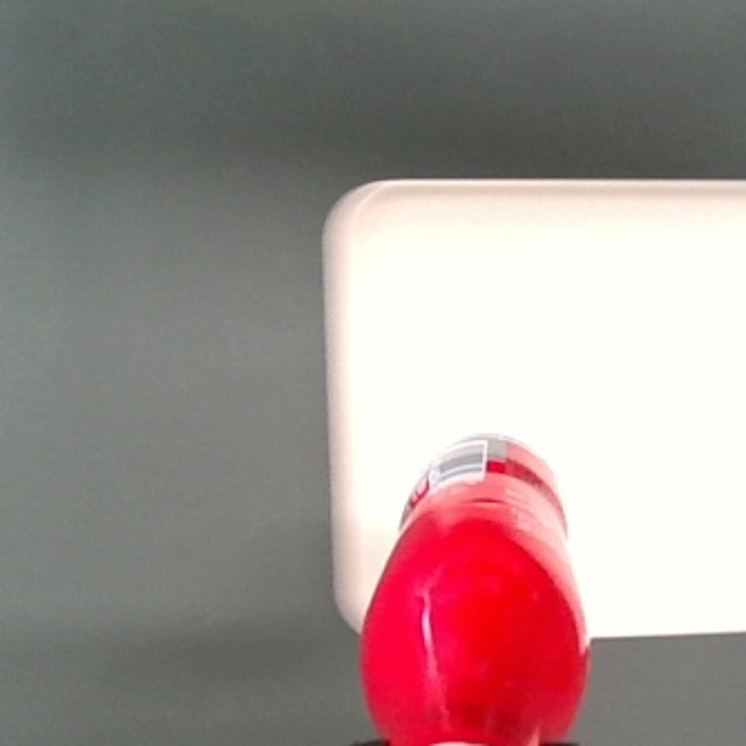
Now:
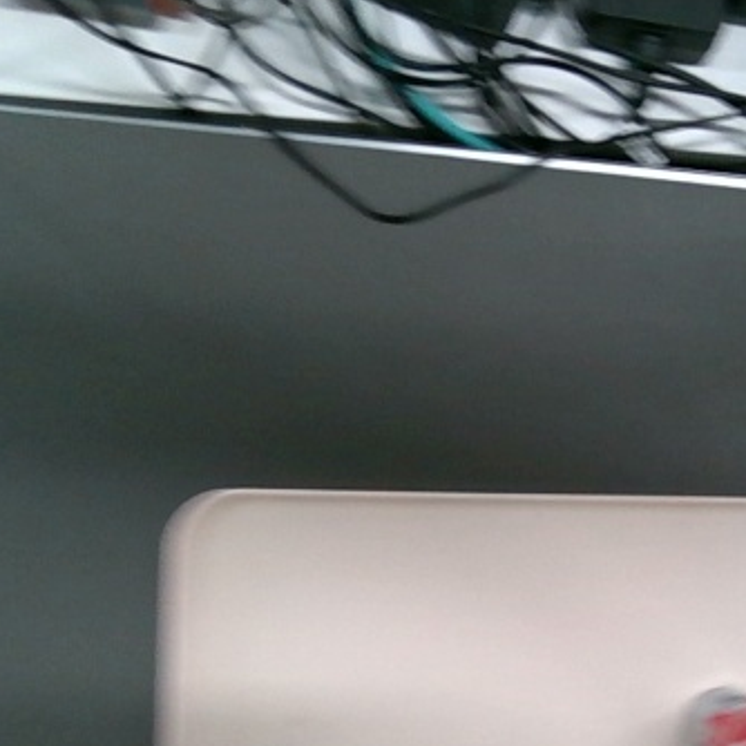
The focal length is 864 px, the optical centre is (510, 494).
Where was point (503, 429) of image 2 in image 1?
[670, 119]
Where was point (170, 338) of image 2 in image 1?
[348, 36]
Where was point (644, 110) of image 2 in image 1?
out of view
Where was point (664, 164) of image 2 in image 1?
out of view
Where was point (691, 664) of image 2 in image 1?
out of view
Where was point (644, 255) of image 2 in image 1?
out of view
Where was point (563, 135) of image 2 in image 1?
out of view
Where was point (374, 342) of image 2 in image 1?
[542, 35]
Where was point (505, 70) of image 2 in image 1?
out of view
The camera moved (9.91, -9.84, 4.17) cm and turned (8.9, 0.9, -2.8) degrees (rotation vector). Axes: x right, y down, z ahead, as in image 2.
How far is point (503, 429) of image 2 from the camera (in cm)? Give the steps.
In image 1: (670, 119)
Lens distortion: small
Without the rotation = (670, 119) rotated by (-8.9, -0.9, 2.8) degrees = (662, 278)
Parallax in x = 662 - 503 = 159 px
Pixels from centre = 662 - 510 = 152 px
Depth = (focal length * move right - pixels from centre * move ahead) / parallax = (864 * 9.91 - 152 * 4.17) / 159 = (8562.24 - 633.84) / 159 = 7928.4 / 159 = 49.9 cm
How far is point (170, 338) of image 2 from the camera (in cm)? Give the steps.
In image 1: (348, 36)
Lens distortion: small
Without the rotation = (348, 36) rotated by (-8.9, -0.9, 2.8) degrees = (363, 188)
Parallax in x = 363 - 170 = 193 px
Pixels from centre = 363 - 510 = -147 px
Depth = (focal length * move right - pixels from centre * move ahead) / parallax = (864 * 9.91 - (-147) * 4.17) / 193 = (8562.24 - (-612.99)) / 193 = 9175.23 / 193 = 47.5 cm
